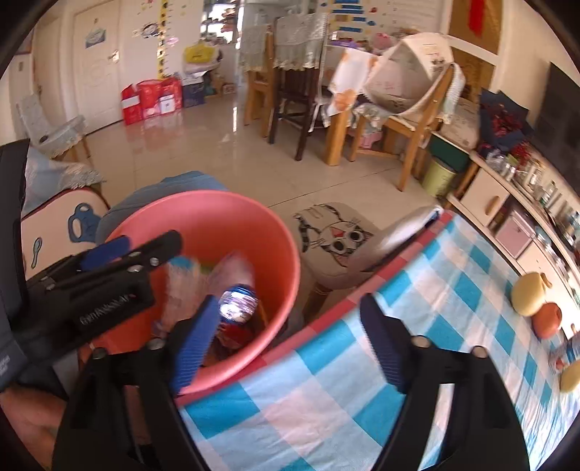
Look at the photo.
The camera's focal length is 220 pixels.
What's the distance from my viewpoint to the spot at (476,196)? Approx. 1010 millimeters.
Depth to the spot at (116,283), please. Approx. 78 millimeters.
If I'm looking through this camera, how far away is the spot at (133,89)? Approx. 1696 millimeters.
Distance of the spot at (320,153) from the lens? Approx. 1506 millimeters.
